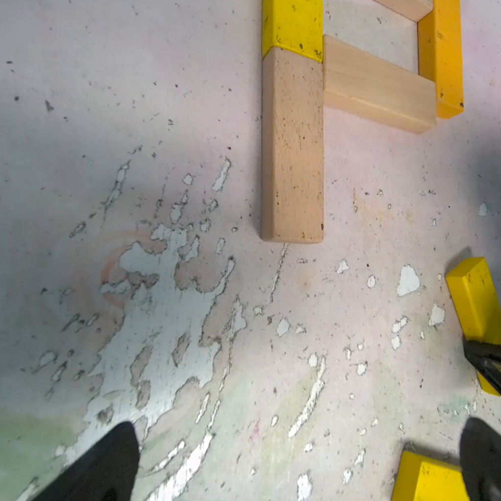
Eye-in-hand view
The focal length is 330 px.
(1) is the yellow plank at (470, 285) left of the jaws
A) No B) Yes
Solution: A
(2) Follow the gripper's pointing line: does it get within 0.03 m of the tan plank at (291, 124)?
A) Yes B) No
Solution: B
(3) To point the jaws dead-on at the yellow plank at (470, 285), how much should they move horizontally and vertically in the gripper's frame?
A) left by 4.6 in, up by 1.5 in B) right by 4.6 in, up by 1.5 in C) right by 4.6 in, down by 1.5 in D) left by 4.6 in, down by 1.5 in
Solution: C
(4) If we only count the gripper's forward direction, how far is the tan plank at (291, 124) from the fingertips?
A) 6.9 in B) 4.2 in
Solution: B
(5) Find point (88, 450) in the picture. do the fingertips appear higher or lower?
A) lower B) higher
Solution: B
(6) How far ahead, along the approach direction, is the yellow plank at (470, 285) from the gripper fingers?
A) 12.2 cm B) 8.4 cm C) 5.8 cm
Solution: A
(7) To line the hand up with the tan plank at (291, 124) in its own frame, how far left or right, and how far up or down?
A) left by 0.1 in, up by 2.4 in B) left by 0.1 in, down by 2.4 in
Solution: A
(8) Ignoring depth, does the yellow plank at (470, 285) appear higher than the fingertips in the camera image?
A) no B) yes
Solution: B
